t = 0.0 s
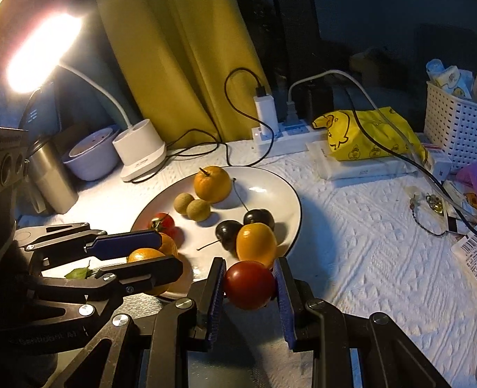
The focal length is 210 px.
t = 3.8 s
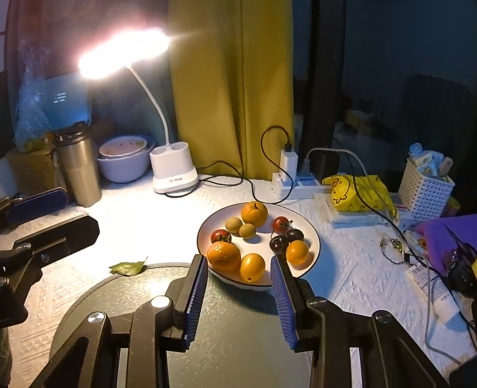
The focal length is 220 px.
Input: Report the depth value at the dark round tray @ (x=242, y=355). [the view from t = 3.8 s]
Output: 187 mm
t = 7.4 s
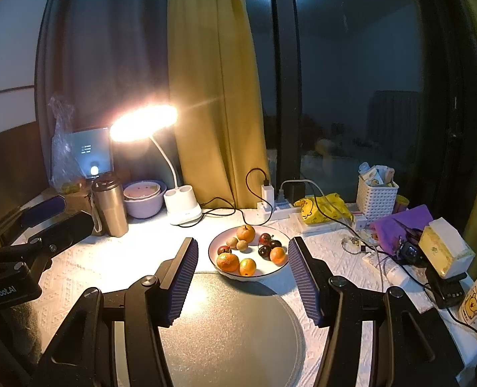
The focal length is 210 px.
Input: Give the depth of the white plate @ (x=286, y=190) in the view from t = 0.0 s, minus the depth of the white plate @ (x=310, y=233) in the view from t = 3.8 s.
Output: -111 mm
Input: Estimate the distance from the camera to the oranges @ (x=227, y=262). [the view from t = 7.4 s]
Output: 362 mm
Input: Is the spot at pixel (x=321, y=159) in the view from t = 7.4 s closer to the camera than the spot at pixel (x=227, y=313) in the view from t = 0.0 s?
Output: no
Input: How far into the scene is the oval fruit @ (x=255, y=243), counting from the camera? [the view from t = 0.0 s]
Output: 153 mm
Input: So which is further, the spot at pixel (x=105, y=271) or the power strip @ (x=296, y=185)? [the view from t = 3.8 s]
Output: the power strip @ (x=296, y=185)
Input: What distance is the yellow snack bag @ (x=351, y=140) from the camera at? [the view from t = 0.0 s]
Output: 211 mm
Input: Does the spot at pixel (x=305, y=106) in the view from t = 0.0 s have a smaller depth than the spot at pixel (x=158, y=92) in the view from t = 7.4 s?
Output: yes
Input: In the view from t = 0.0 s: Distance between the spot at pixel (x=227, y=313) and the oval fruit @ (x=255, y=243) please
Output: 61 mm
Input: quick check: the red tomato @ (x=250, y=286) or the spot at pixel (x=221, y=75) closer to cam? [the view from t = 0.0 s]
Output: the red tomato @ (x=250, y=286)
